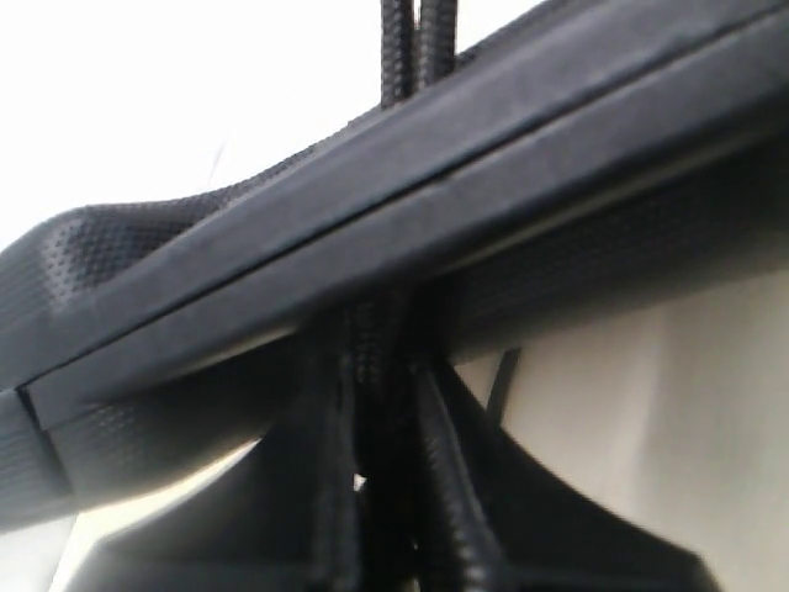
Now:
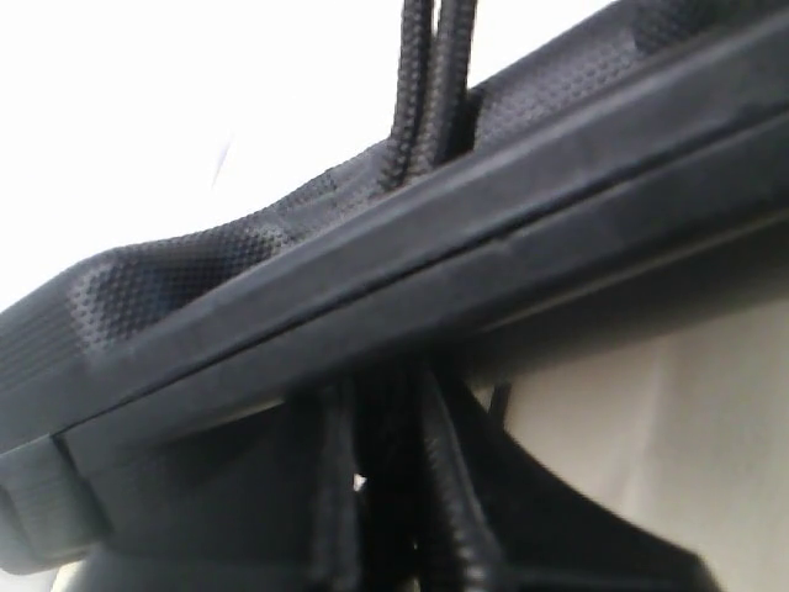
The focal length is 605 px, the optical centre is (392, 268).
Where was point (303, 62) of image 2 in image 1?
[299, 57]
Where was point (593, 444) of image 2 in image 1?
[589, 436]
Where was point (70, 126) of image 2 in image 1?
[66, 122]
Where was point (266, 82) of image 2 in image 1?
[262, 77]
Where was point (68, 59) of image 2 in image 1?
[63, 55]
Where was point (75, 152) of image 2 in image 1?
[71, 148]
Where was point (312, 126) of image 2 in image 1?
[308, 121]
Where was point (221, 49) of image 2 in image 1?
[216, 45]
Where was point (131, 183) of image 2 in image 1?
[127, 178]
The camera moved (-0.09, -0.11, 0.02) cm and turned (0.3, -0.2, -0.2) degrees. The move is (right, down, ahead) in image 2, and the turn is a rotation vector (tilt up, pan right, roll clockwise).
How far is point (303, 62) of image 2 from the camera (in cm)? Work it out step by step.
Match in image 1: (299, 57)
Lens distortion: small
Corrected for the turn = (299, 57) rotated by (-0.3, 0.2, 0.2) degrees = (302, 60)
Shift in y = 60 - 62 = -2 px, too small to triangulate
Depth by eye ≈ 50.7 cm
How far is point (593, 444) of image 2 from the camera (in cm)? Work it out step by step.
Match in image 1: (589, 436)
Lens distortion: small
Corrected for the turn = (589, 436) rotated by (-0.3, 0.2, 0.2) degrees = (591, 440)
Shift in y = 440 - 444 = -4 px, too small to triangulate
Depth by eye ≈ 24.0 cm
